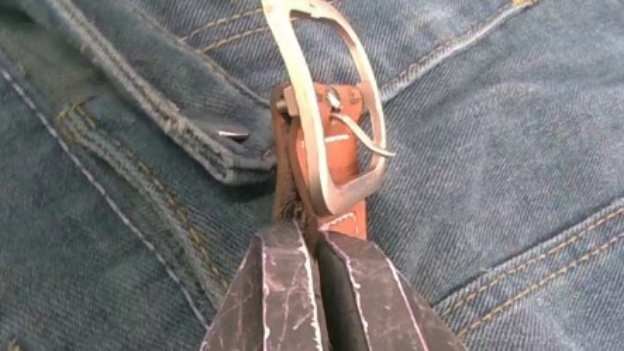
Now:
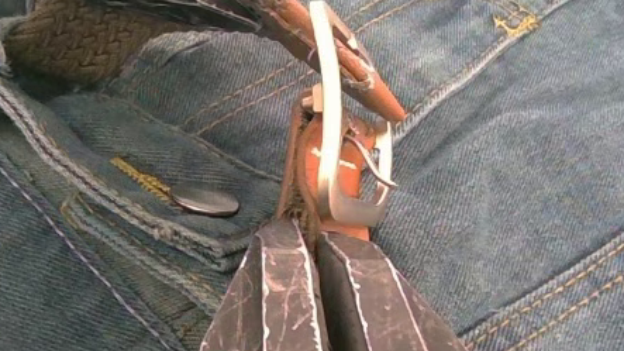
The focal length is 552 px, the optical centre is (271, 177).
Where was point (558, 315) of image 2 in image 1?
[539, 280]
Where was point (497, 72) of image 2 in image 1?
[499, 39]
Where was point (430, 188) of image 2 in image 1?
[428, 144]
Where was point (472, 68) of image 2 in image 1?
[476, 31]
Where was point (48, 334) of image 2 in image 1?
[35, 236]
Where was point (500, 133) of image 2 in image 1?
[499, 100]
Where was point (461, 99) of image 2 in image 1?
[462, 60]
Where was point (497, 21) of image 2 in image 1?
out of view
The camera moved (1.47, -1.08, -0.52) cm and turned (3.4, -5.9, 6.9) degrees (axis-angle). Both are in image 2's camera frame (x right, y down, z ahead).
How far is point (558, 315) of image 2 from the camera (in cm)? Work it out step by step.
Same point in image 1: (539, 280)
Lens distortion: small
Corrected for the turn = (539, 280) rotated by (-3.4, 5.9, -6.9) degrees = (630, 282)
Shift in x = 630 - 558 = 72 px
Pixels from centre = 630 - 271 = 359 px
Depth = (focal length * move right - pixels from centre * move ahead) / shift = (552 * 1.47 - 359 * (-0.52)) / 72 = (811.44 - (-186.68)) / 72 = 998.12 / 72 = 13.9 cm
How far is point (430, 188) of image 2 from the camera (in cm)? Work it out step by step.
Same point in image 1: (428, 144)
Lens distortion: small
Corrected for the turn = (428, 144) rotated by (-3.4, 5.9, -6.9) degrees = (487, 153)
Shift in x = 487 - 430 = 57 px
Pixels from centre = 487 - 271 = 216 px
Depth = (focal length * move right - pixels from centre * move ahead) / shift = (552 * 1.47 - 216 * (-0.52)) / 57 = (811.44 - (-112.32)) / 57 = 923.76 / 57 = 16.2 cm
